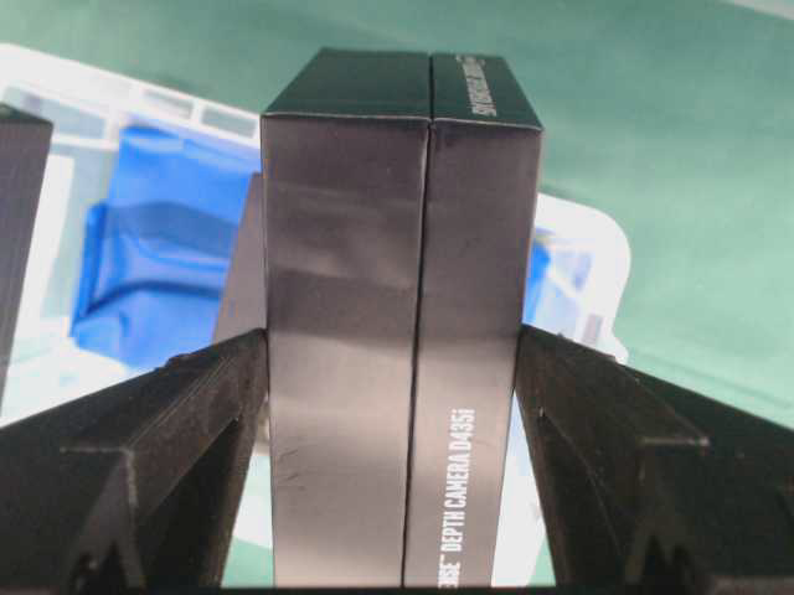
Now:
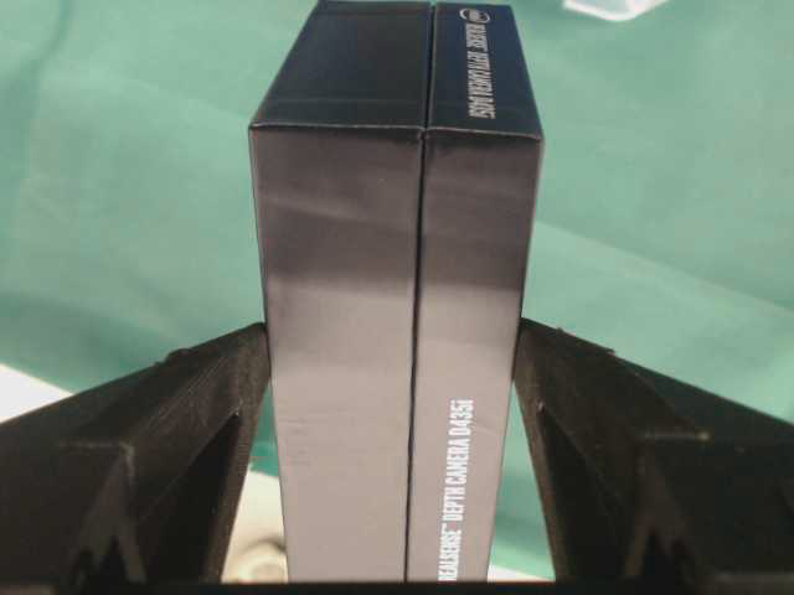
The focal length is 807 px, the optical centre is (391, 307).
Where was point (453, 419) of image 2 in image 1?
moved
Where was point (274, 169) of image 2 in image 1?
moved
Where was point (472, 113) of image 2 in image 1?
moved
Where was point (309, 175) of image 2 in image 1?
moved
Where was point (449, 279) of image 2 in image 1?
moved
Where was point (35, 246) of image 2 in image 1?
out of view
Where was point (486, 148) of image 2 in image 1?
moved
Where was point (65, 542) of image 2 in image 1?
on the gripper
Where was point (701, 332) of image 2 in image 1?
out of view
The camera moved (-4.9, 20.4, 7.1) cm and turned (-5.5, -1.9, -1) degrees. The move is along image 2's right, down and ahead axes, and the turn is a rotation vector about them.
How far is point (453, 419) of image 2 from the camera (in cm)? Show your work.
Match in image 1: it moved, so can't triangulate
Estimated depth ≈ 15.2 cm
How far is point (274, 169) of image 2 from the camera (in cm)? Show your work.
Match in image 1: it moved, so can't triangulate
Estimated depth ≈ 12.5 cm
